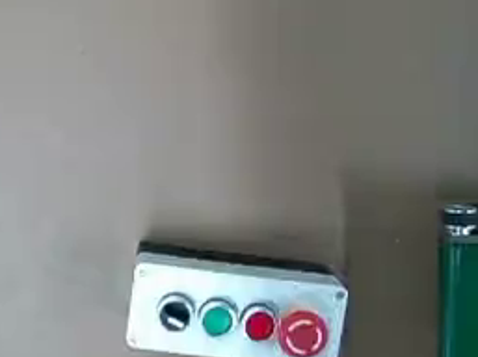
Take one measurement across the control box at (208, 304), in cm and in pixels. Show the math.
True size ~ 16.9 cm
Edges: (133, 294), (343, 322)
Size in pixels = sqrt((343 - 133)**2 + (322 - 294)**2) = 212 px
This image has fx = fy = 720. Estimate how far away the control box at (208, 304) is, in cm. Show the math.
Distance = focal length * true size / size in pixels = 720 * 16.9 / 212 = 57.4 cm
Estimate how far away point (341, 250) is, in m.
0.636
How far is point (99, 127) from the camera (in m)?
0.624
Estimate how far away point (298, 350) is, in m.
0.557
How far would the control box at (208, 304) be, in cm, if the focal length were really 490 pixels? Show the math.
Distance = focal length * true size / size in pixels = 490 * 16.9 / 212 = 39.1 cm
